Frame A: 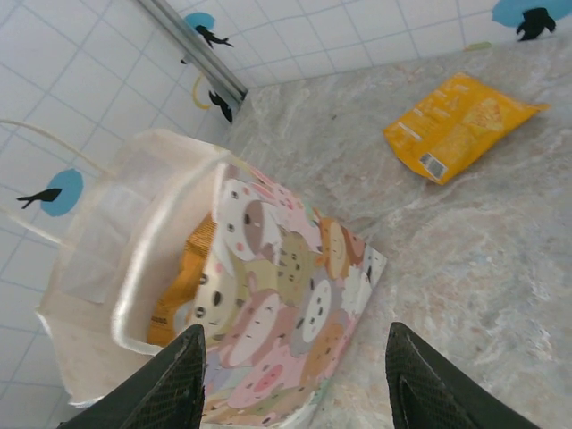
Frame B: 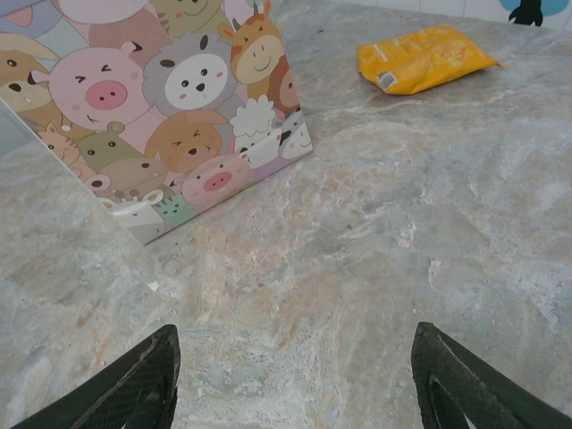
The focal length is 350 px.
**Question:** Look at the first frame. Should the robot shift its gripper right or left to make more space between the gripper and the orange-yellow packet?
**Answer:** left

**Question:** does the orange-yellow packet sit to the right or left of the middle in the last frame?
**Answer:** right

